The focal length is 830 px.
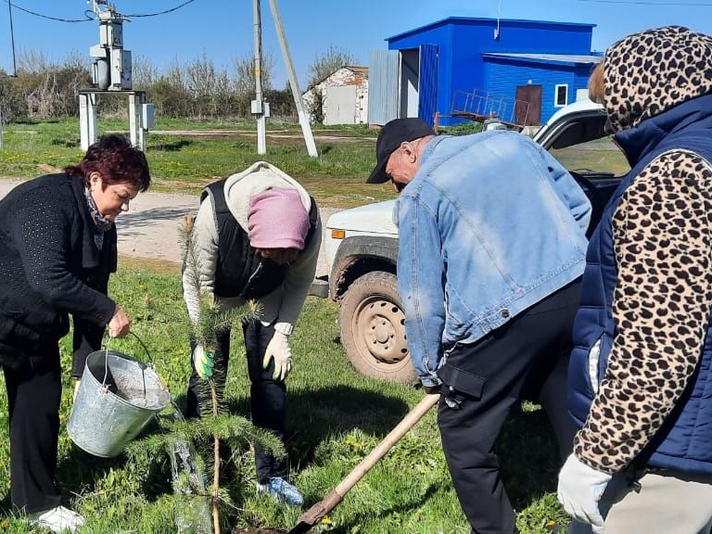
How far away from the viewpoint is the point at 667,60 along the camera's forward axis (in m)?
1.87

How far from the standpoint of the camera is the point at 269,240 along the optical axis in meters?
3.13

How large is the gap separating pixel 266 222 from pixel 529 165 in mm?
989

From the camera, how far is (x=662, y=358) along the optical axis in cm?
183

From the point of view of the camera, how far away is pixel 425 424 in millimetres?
4690

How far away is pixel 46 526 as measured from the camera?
11.0ft

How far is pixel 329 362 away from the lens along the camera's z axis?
5791mm

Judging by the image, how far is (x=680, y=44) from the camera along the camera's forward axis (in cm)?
187

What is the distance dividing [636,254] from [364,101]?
158ft

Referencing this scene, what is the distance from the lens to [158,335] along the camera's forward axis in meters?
6.30

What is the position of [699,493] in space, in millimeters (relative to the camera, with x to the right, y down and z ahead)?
(805, 535, 2049)

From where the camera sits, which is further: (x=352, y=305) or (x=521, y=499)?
(x=352, y=305)

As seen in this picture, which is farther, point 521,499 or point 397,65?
point 397,65

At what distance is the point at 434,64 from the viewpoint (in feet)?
102

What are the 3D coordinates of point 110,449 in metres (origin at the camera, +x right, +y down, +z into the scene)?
(-0.91, 0.68, 3.01)

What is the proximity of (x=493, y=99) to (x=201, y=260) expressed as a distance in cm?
2904

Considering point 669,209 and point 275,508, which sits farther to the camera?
point 275,508

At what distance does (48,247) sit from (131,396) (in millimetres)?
738

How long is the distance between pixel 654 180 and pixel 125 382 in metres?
2.20

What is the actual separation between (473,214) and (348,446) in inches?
79.8

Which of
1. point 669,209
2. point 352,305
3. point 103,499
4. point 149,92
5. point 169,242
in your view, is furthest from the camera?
point 149,92

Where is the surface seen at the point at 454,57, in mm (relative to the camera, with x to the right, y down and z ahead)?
(3582, -7669, 30949)

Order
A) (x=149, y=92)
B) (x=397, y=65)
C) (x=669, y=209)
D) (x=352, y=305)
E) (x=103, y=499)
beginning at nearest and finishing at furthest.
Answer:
(x=669, y=209) < (x=103, y=499) < (x=352, y=305) < (x=397, y=65) < (x=149, y=92)
